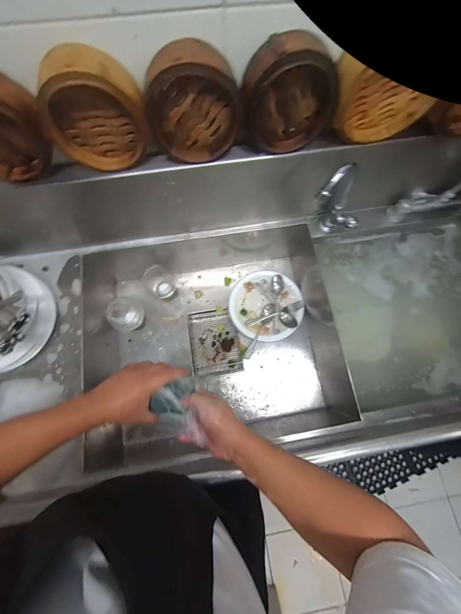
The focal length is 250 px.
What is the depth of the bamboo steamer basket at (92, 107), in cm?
37.7
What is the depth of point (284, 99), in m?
0.35
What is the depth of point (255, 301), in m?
0.78
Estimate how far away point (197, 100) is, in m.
0.35
